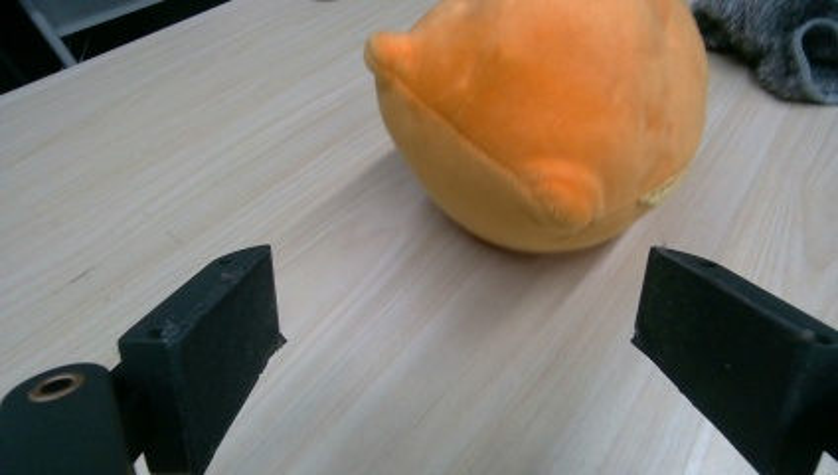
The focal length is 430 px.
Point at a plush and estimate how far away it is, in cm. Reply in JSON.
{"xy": [554, 109], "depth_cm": 13.5}
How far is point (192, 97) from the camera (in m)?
0.33
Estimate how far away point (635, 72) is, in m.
0.14
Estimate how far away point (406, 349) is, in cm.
17.9
